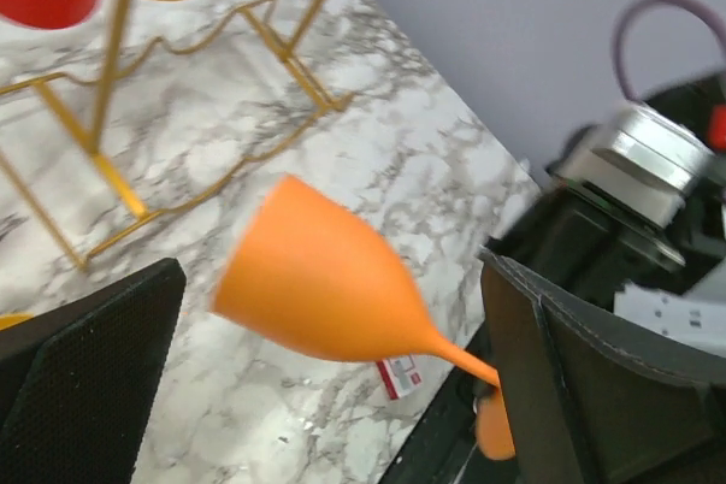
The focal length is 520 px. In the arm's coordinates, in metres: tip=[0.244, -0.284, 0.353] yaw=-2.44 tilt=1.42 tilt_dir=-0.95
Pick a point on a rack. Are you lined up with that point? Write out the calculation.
Rack: pixel (87, 136)
Going straight down, the gripper lands at: (141, 419)
Offset right in the picture ~ -0.092 m
Offset up in the picture ~ 0.204 m
Picture right, in the arm's axes = (cos(yaw), sin(yaw)) = (cos(-2.44), sin(-2.44)) = (-0.764, -0.645)
Picture up, in the arm's axes = (-sin(yaw), cos(yaw)) = (0.645, -0.764)
Move = offset right * picture right + offset up * picture up = -0.092 * (-0.764, -0.645) + 0.204 * (0.645, -0.764) = (0.202, -0.097) m
Goal = tip + move = (0.244, -0.284) + (0.202, -0.097) = (0.446, -0.381) m
Distance to move = sqrt(0.202**2 + (-0.097)**2) = 0.224 m
Lined up (within 0.02 m)? 0.224 >= 0.02, so no
